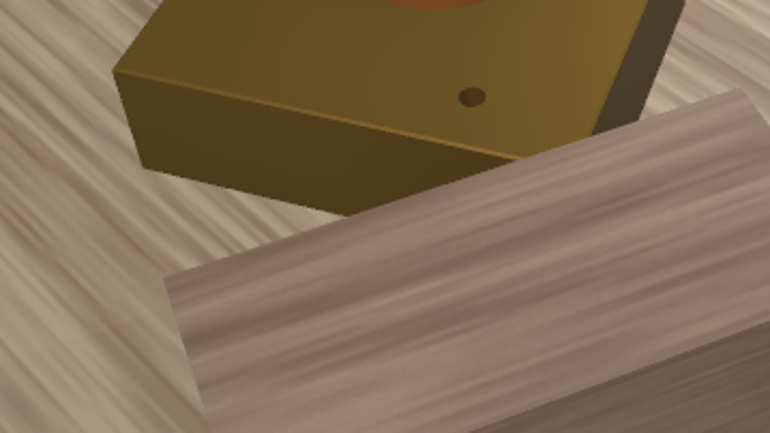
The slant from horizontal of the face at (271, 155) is 90°.
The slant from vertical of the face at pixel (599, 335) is 90°.
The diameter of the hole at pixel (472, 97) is 0.005 m.
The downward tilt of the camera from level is 49°.
